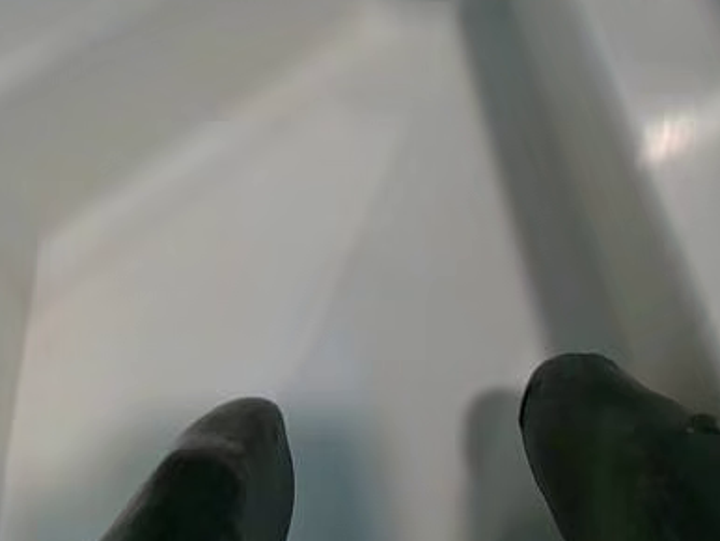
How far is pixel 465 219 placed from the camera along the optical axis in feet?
0.458

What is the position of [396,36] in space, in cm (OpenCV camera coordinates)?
(0.8, -5.0, 16.9)

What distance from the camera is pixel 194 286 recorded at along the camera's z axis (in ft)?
0.465

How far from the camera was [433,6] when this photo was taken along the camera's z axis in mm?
170

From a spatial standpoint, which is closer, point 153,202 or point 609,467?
point 609,467

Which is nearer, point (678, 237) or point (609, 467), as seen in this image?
point (609, 467)

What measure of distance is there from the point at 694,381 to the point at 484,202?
0.054 metres

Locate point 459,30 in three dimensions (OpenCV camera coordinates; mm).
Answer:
(21, -51, 166)

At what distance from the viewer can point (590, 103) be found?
0.124 meters

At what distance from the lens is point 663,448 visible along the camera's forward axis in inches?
2.80

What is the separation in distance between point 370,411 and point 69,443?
0.055 m

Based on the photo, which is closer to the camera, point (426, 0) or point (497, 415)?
point (497, 415)

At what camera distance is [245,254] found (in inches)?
5.60

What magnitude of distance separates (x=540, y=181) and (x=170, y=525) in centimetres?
9.8

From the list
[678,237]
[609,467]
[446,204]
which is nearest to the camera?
[609,467]

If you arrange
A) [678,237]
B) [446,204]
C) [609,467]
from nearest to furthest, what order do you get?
[609,467] → [678,237] → [446,204]

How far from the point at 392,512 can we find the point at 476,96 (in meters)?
0.087

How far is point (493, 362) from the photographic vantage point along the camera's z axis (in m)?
0.121

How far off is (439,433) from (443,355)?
0.046 ft

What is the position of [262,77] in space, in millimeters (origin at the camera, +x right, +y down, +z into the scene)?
(-21, -41, 164)

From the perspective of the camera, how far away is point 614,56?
122 millimetres

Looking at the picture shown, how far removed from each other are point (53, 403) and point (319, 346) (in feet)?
0.169

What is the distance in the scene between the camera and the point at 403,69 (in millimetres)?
163
